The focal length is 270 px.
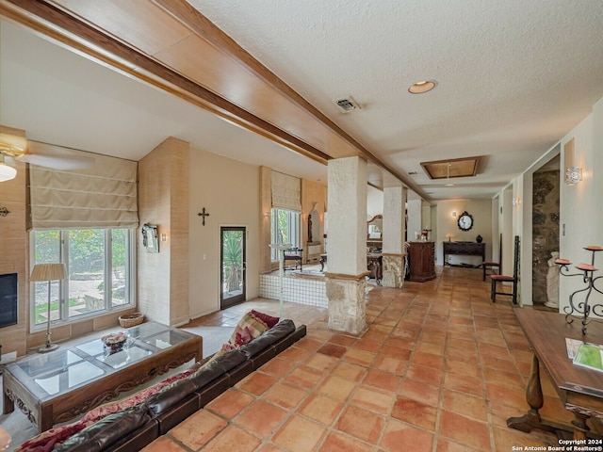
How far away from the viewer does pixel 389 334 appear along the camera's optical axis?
350 centimetres

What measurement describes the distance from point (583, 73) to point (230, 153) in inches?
216

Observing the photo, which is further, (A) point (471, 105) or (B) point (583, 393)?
(A) point (471, 105)

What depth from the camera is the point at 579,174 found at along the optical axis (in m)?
2.76

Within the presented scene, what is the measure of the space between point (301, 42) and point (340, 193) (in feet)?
7.60

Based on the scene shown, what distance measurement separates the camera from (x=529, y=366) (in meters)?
2.66

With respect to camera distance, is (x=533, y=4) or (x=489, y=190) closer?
(x=533, y=4)

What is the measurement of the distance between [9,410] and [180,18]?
4.16 meters

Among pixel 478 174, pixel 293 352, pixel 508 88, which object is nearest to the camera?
pixel 508 88

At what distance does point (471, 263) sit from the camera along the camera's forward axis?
9961mm

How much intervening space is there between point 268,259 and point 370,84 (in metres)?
5.74

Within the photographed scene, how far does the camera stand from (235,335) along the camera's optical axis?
10.0 feet

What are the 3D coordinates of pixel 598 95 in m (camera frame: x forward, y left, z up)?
(2.27, -2.51, 1.10)

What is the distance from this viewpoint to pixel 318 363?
2717 mm

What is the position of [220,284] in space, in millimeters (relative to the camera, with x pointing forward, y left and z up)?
(6113, 1852, -1338)

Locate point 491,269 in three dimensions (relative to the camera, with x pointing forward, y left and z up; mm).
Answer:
(8961, -6323, -1459)

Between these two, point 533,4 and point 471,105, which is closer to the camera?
point 533,4

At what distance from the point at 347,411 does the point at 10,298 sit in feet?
15.6

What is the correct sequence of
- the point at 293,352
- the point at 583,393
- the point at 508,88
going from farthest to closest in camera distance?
the point at 293,352 > the point at 508,88 > the point at 583,393

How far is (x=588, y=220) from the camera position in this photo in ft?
8.52

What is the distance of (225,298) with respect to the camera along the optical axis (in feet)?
20.6

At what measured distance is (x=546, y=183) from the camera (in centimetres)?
532

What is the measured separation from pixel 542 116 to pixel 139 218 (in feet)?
20.9
